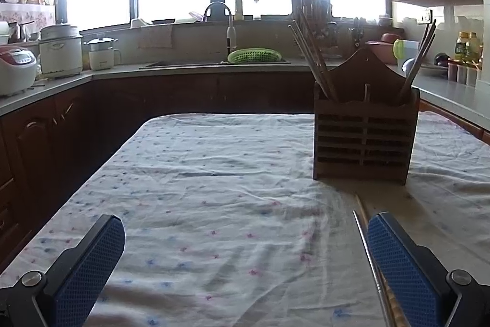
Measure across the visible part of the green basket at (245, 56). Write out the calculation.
Real span ≈ 28.4 cm
Edge pixels: (227, 56), (280, 54)
Apparent span = √((280 − 227)² + (56 − 54)²) = 53 px
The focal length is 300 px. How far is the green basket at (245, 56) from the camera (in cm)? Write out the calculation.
Depth = focal length × real span / apparent span = 300 × 28.4 / 53 = 160.8 cm
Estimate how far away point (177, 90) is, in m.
1.439
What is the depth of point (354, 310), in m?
0.190
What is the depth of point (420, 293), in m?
0.063
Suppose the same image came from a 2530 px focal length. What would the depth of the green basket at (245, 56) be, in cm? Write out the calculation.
Depth = focal length × real span / apparent span = 2530 × 28.4 / 53 = 1355.7 cm
